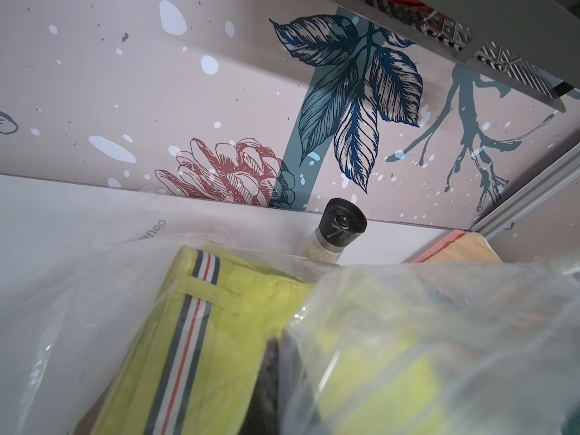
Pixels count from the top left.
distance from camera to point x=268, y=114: 40.1 centimetres.
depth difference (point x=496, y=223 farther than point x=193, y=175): 28.7 centimetres.
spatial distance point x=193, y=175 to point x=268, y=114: 17.0 centimetres.
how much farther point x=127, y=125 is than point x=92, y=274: 6.2 centimetres.
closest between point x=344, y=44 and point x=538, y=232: Point x=344, y=44.
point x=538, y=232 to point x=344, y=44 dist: 68.8 centimetres.
